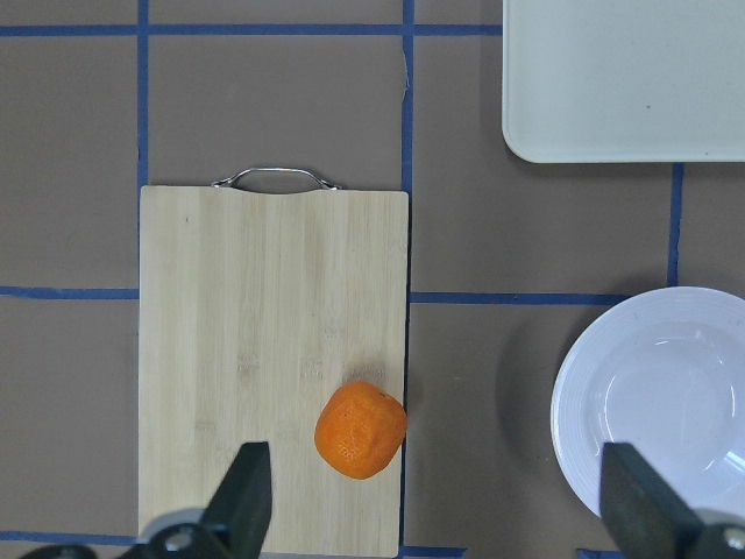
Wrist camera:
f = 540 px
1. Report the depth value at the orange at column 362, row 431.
42.5 centimetres
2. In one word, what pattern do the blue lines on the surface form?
Grid
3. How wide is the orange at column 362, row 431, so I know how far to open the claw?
6.8 centimetres
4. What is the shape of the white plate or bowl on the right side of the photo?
It is round.
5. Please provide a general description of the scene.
The photo looks down on a brownish-grey surface divided by blue lines. An orange fruit rests on a light wooden board with a metal handle, while a white dish and part of a white tray are visible on the right. Dark gripper fingers appear along the bottom edge.
